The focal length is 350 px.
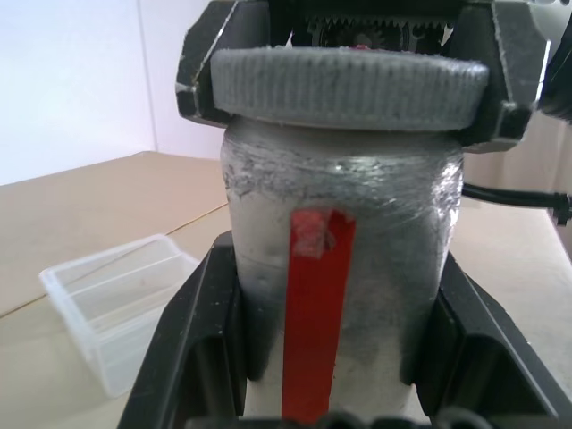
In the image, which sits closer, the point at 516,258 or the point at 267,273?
the point at 267,273

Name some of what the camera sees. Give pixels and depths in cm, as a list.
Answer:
- jar [344,268]: 5.7 cm

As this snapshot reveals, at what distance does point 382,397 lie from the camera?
0.069 m

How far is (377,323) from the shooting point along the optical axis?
0.061 metres

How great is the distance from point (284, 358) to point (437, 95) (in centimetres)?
5.2

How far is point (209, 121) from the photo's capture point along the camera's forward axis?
0.063 m

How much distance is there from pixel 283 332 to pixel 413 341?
0.025m

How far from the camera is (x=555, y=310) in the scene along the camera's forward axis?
0.893ft

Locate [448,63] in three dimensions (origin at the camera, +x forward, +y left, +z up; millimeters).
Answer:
(52, -24, 23)

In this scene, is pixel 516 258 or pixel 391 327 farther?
pixel 516 258

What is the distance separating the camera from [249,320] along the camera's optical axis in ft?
0.225

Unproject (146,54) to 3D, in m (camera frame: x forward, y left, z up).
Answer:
(0.832, 0.341, 0.392)

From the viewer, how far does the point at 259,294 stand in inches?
2.53

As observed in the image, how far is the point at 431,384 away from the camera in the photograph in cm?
6.7

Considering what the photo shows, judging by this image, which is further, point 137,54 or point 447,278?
point 137,54

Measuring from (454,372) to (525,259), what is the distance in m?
0.356

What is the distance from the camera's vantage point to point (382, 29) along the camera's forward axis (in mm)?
92

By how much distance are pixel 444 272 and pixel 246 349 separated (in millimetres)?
43
